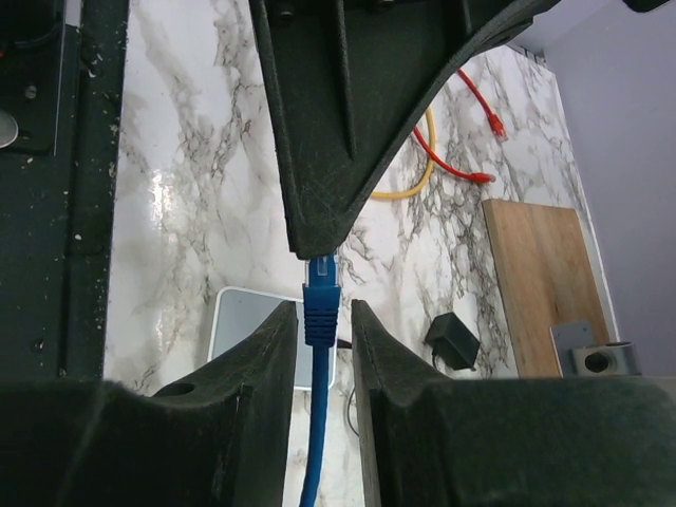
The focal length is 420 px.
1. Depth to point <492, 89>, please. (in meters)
0.627m
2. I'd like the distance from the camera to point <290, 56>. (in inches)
4.9in
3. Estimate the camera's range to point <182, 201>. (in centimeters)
32.3cm
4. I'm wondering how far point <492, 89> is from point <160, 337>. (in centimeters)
58.2cm
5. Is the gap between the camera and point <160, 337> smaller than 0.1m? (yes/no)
No
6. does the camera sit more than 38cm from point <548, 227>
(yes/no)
Yes
